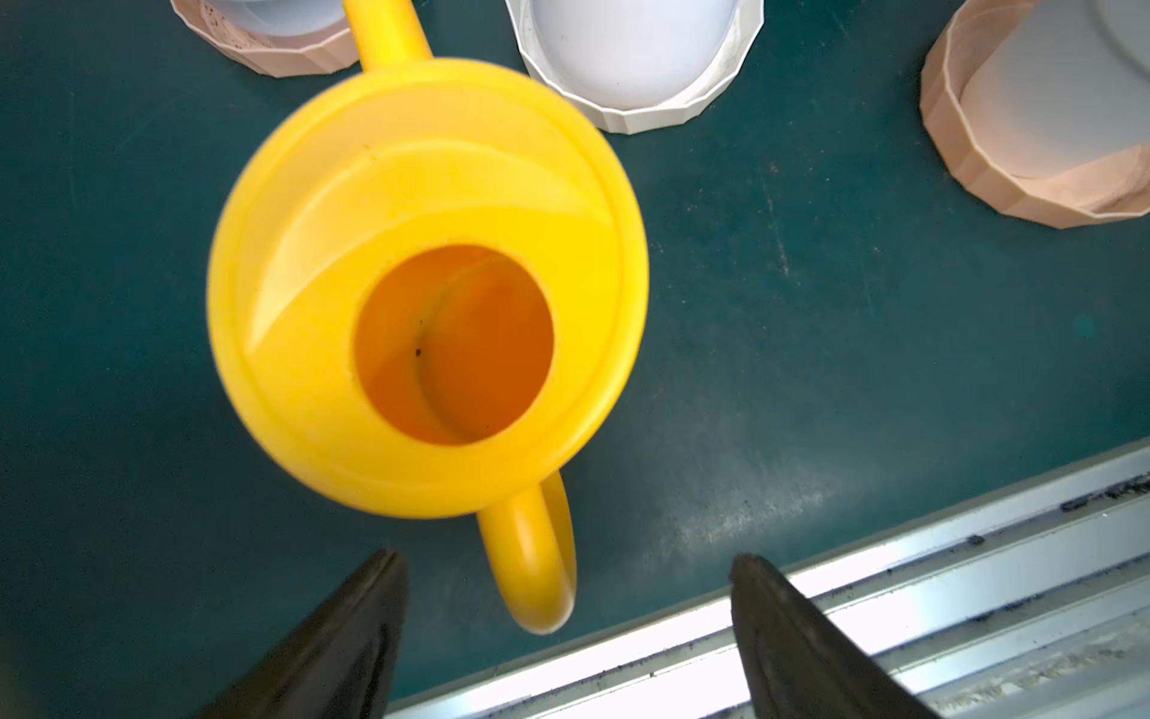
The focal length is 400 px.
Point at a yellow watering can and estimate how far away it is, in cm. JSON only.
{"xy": [401, 186], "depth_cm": 9.0}
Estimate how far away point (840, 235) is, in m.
0.21
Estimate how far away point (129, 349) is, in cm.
19.9
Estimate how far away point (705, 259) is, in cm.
20.5
